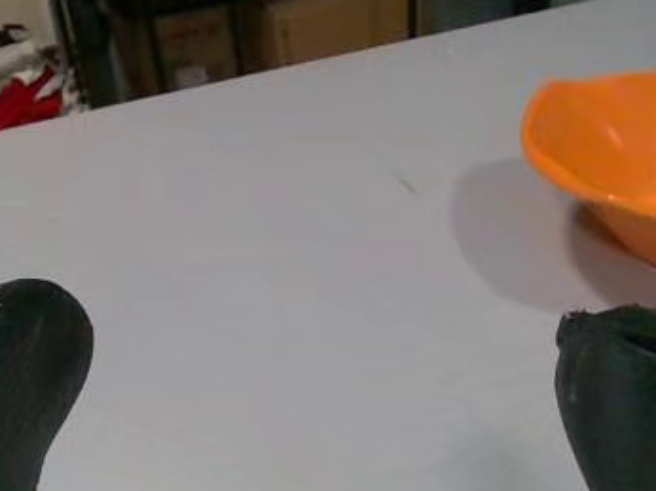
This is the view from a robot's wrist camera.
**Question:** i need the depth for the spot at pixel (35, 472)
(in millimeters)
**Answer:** 83 mm

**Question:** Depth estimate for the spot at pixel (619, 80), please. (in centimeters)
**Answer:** 43.6 cm

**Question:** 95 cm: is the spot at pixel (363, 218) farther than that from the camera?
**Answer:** no

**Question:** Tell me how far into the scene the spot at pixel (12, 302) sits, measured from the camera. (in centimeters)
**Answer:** 8.0 cm

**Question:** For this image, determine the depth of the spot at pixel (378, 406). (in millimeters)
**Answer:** 305 mm

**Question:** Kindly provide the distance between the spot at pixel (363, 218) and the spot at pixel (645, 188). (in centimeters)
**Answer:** 15.0 cm

